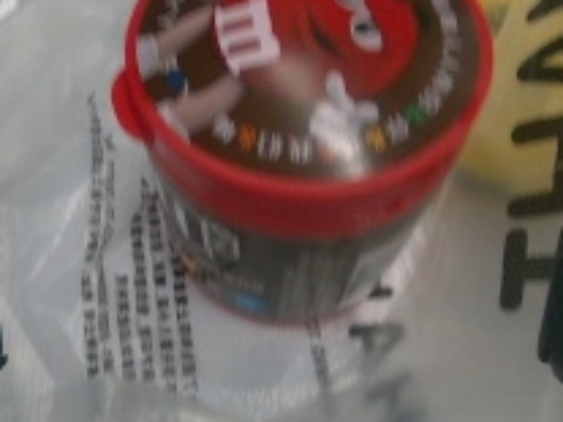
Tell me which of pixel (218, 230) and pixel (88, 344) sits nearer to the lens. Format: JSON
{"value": "pixel (218, 230)"}

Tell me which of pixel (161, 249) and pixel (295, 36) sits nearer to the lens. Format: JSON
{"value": "pixel (295, 36)"}

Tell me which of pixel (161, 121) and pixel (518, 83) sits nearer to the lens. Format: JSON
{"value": "pixel (161, 121)"}

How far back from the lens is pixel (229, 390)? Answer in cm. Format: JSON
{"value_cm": 14.5}

